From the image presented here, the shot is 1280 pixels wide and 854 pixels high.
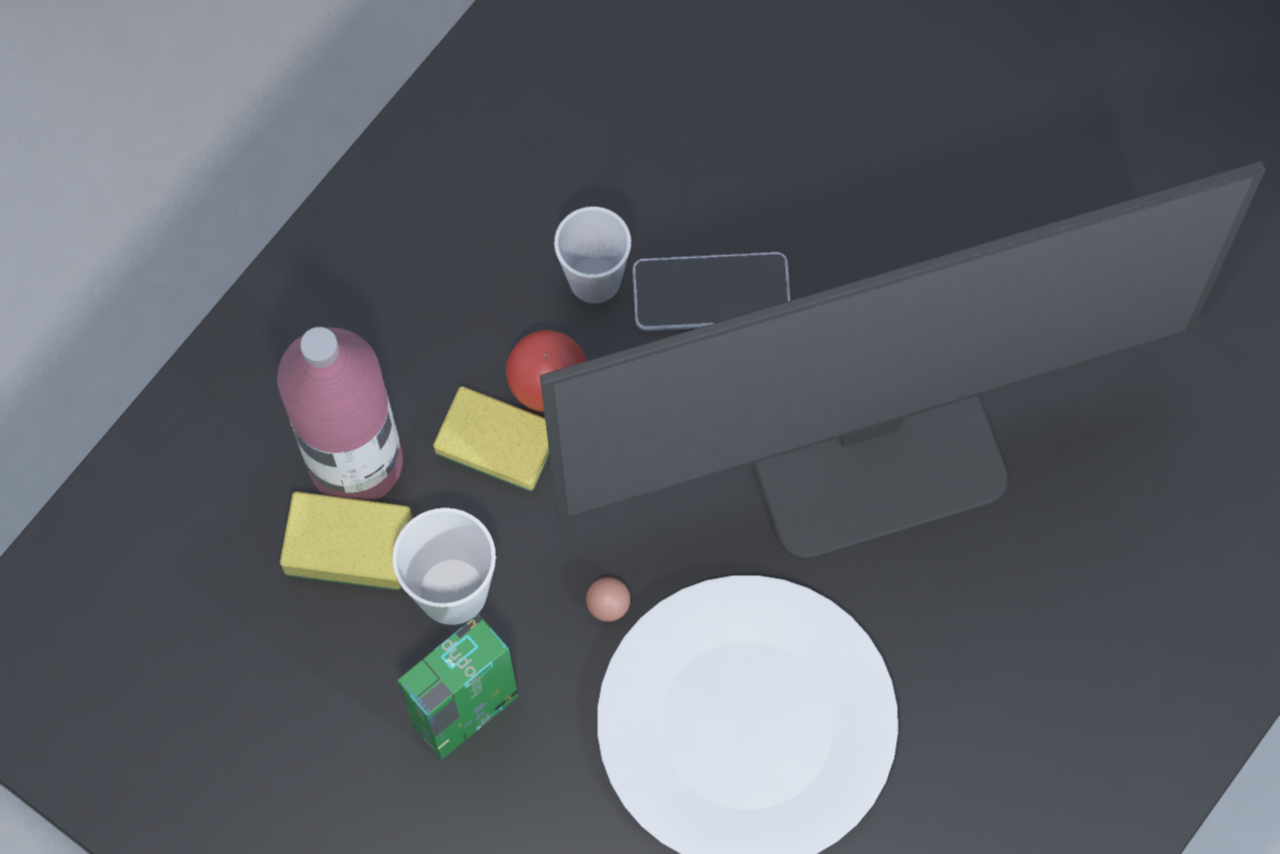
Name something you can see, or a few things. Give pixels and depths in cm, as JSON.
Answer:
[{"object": "plate", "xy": [747, 719], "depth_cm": 278.6}, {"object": "sponge", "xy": [494, 439], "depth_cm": 285.1}]

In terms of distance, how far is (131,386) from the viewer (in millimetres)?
3679

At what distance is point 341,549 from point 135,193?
1.08m

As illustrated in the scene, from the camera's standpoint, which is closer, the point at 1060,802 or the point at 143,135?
the point at 1060,802

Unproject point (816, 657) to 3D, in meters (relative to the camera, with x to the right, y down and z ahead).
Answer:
(0.159, 0.208, 2.800)

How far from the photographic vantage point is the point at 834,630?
279.8cm

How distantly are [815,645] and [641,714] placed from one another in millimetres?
169

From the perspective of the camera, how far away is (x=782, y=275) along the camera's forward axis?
2.92 m

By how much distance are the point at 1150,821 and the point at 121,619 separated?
3.095 ft

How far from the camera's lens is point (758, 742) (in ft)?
9.12

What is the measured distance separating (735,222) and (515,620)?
0.44 meters

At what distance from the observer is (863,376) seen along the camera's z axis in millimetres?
2650

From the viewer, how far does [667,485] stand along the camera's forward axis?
2769 millimetres

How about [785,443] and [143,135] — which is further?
[143,135]

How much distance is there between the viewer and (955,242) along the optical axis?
9.630ft

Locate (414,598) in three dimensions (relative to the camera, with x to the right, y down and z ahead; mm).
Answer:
(-197, 150, 2718)

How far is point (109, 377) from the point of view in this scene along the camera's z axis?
12.082ft
